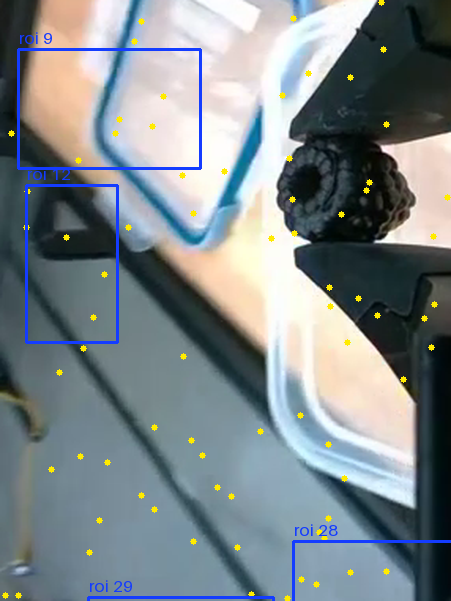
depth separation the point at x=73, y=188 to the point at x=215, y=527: 1.33 metres
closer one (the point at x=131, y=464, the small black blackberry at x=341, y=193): The small black blackberry at x=341, y=193
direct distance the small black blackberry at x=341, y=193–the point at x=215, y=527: 1.82 metres
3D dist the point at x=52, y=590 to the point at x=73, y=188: 2.87 metres
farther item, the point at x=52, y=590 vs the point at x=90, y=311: The point at x=52, y=590
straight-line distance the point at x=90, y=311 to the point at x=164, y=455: 0.68 metres
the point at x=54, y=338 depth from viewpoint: 2.46 metres
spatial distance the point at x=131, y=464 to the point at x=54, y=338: 0.74 metres
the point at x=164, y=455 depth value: 1.91 metres
